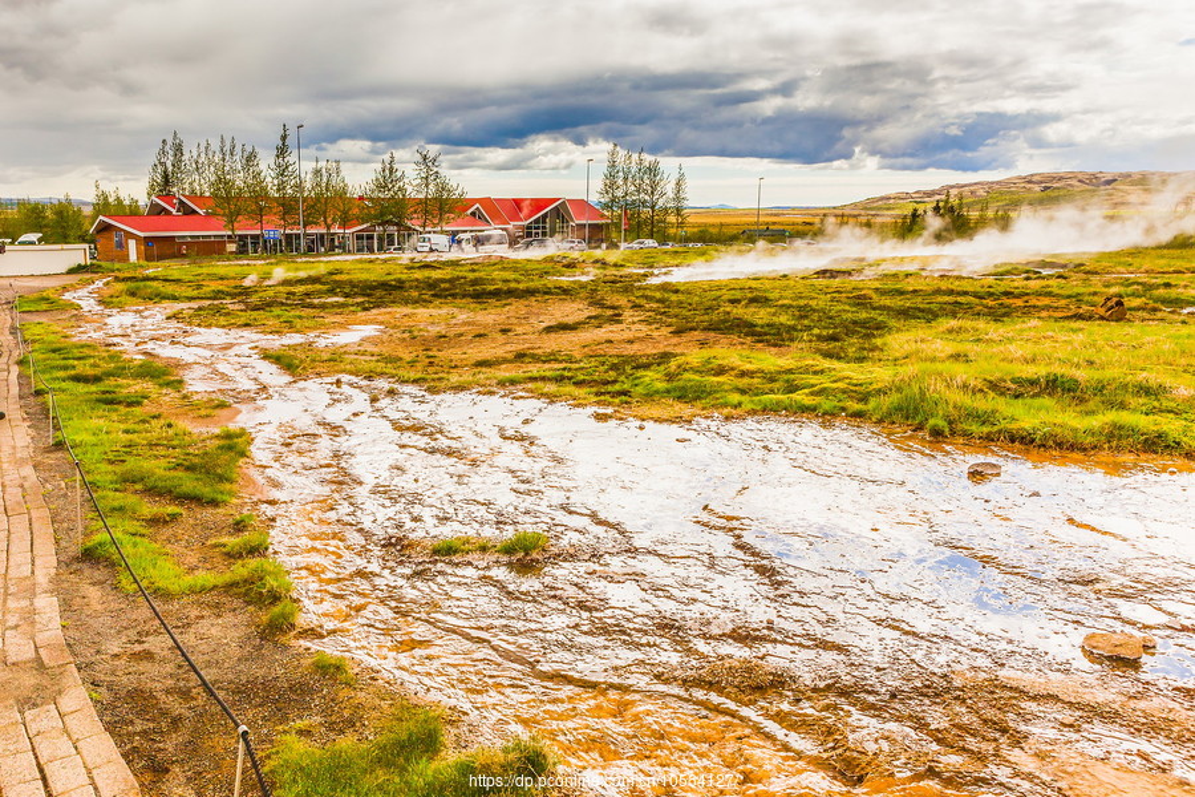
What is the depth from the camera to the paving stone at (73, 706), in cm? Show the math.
Edges: (56, 704), (92, 704)
True size across the line of sight ≈ 28.7 cm
Size in pixels = 92 - 56 = 36 px
Focal length ≈ 760 px
Distance = focal length · true size / size in pixels = 760 · 28.7 / 36 = 605.9 cm
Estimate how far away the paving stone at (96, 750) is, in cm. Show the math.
Edges: (91, 735), (108, 770)
True size across the line of sight ≈ 27.6 cm
Size in pixels = √((108 - 91)² + (770 - 735)²) = 39 px
Distance = focal length · true size / size in pixels = 760 · 27.6 / 39 = 537.8 cm
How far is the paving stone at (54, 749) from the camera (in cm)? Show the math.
Edges: (37, 756), (72, 743)
True size across the line of sight ≈ 26.8 cm
Size in pixels = √((72 - 37)² + (756 - 743)²) = 37 px
Distance = focal length · true size / size in pixels = 760 · 26.8 / 37 = 550.5 cm
